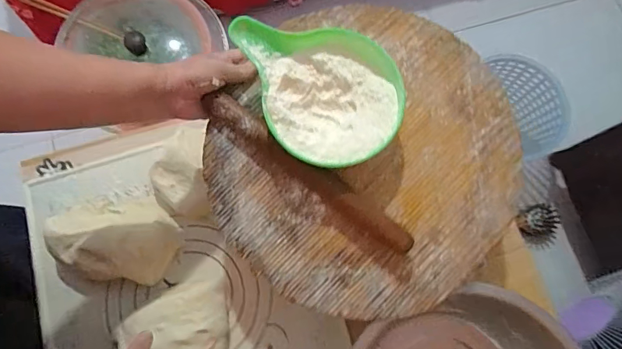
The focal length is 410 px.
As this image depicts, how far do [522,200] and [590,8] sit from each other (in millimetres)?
691

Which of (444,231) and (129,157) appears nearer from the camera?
(444,231)

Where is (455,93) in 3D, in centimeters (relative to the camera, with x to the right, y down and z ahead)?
(17.1, -9.5, 49.1)

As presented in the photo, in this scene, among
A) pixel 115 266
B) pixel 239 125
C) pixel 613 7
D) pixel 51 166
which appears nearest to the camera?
pixel 239 125

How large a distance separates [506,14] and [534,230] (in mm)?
692

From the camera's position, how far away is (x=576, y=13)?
1.31 meters

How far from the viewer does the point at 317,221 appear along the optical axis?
0.47m

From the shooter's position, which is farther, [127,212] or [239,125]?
[127,212]

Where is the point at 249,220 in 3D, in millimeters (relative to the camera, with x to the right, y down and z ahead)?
(-70, 52, 473)

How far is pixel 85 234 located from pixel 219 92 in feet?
0.88

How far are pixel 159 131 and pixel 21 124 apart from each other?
282mm

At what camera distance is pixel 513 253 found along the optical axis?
0.61 m

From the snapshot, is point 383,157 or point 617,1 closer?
point 383,157

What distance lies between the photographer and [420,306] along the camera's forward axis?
1.515ft

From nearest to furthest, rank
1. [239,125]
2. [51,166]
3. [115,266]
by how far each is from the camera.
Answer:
[239,125], [115,266], [51,166]

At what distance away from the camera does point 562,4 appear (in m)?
1.32

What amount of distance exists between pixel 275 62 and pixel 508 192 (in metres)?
0.30

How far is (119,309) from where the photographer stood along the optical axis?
0.58 m

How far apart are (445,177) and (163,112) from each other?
325mm

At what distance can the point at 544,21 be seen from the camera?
1.30 metres

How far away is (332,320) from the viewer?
0.57 meters

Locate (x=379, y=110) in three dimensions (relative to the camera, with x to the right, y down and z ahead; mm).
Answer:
(73, -69, 445)

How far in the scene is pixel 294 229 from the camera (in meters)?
0.47
